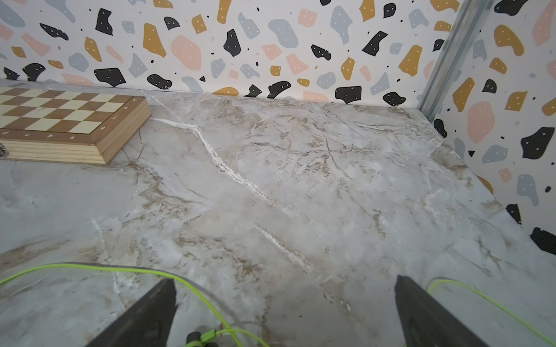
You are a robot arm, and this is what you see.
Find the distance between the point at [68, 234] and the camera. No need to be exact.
approx. 22 cm
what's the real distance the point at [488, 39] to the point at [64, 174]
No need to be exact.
approx. 63 cm
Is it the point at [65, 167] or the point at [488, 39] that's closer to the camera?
the point at [65, 167]
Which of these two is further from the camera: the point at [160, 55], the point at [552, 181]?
the point at [160, 55]
